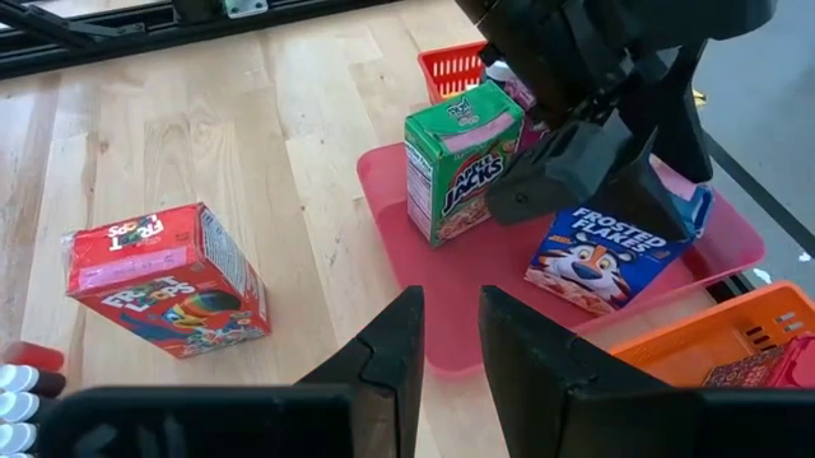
With respect to the fingers, the green box at 462,132 is located on the right.
In gripper coordinates, the offset from the fingertips to the red basket at 451,65 is 3.2 centimetres right, 6.6 centimetres up and 36.5 centimetres forward.
In the photo, the pink tray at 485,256 is found to the right of the gripper.
Measured left/right from the fingertips, the red cereal box at 162,274 sits 14.2 centimetres left.
From the hand camera's perspective, the green box at 462,132 is offset from the gripper centerline by 2.1 centimetres up.
Along the camera's viewing axis, the red cereal box at 162,274 is 21.8 centimetres out.
Relative to the camera, the pink tray sits at a depth of 35.5 centimetres.
